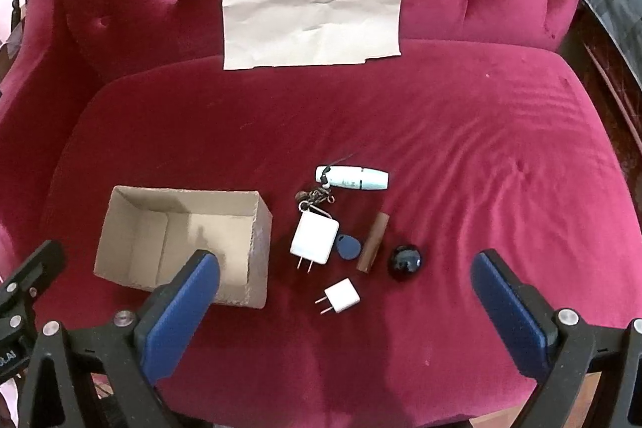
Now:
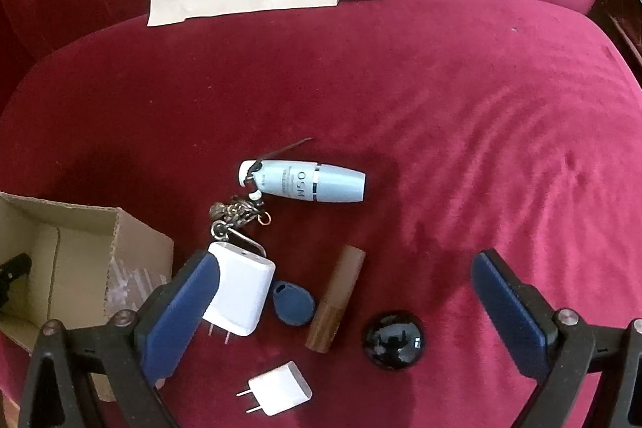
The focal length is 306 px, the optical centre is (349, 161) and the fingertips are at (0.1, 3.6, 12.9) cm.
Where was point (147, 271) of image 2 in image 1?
[264, 230]
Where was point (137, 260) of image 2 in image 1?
[261, 224]
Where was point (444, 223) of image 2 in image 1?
[433, 201]
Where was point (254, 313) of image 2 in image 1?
[327, 251]
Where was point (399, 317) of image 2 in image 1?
[408, 247]
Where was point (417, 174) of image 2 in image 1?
[417, 172]
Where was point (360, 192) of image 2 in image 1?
[385, 183]
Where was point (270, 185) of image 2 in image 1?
[335, 180]
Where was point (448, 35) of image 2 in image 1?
[440, 81]
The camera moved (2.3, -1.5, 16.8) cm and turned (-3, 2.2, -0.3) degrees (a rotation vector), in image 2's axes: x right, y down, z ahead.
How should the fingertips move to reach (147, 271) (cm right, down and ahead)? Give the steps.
In image 1: (264, 230)
Lens distortion: too large to triangulate
Depth by eye ≈ 15.5 cm
Right of the camera ≈ -12.9 cm
Down from the camera ≈ 7.0 cm
From the fingertips = (right, down, depth) − fingertips = (-12.9, 7.0, 15.5) − (0.1, 3.6, 12.9) = (-13.0, 3.4, 2.6) cm
Between the fingers? no
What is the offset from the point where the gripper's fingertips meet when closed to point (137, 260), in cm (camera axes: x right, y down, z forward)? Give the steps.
In image 1: (261, 224)
Lens distortion: too large to triangulate
Depth by eye ≈ 14.7 cm
Right of the camera ≈ -12.9 cm
Down from the camera ≈ 6.0 cm
From the fingertips = (right, down, depth) − fingertips = (-12.9, 6.0, 14.7) − (0.1, 3.6, 12.9) = (-13.0, 2.4, 1.8) cm
Between the fingers? no
